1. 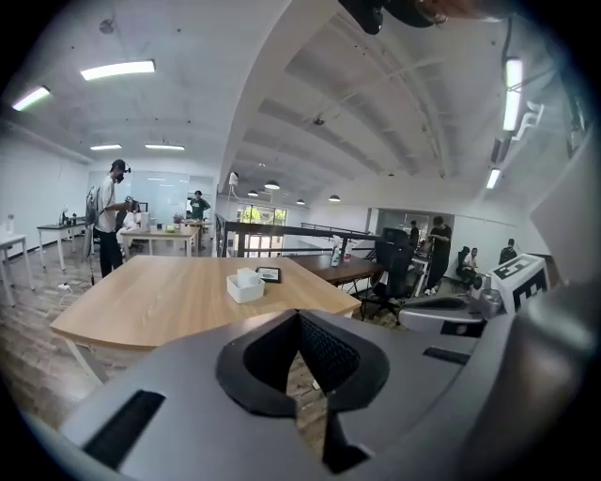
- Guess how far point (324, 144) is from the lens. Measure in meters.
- 3.91 metres
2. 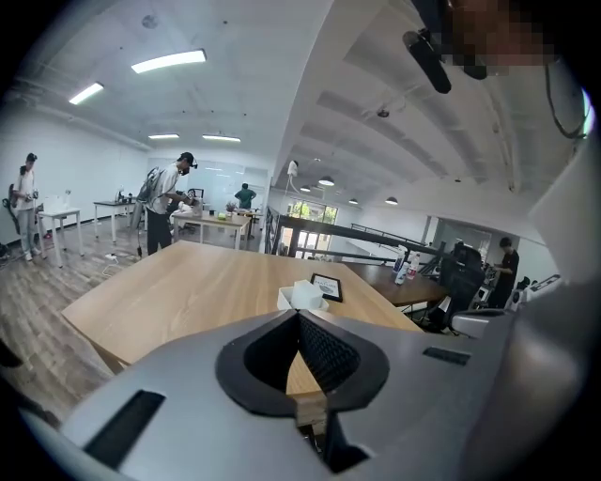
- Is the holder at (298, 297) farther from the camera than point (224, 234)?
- no
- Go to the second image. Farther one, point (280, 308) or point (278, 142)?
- point (278, 142)
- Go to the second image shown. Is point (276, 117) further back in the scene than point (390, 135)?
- yes
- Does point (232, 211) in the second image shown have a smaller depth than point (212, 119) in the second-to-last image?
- yes
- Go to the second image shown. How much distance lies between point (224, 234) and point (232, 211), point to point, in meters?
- 2.23 metres
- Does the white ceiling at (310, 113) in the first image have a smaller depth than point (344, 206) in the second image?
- yes
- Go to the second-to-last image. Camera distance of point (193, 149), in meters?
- 3.75 metres
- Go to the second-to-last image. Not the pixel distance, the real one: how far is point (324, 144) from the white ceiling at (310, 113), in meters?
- 1.37 metres
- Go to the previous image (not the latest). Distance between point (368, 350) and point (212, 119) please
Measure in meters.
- 4.90 metres
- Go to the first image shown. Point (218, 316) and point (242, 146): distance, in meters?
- 5.24 metres
